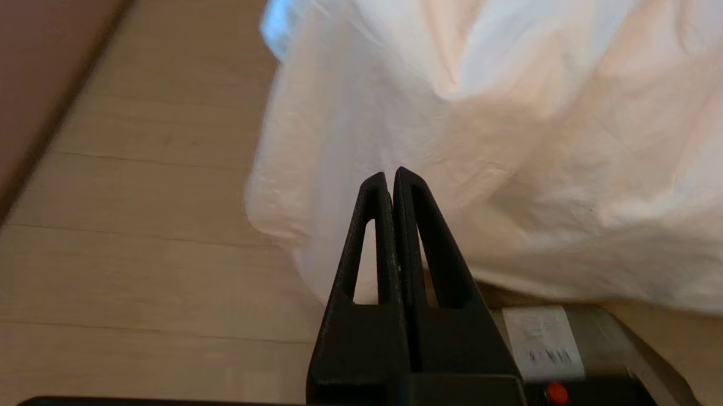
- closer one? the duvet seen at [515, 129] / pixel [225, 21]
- The duvet seen at [515, 129]
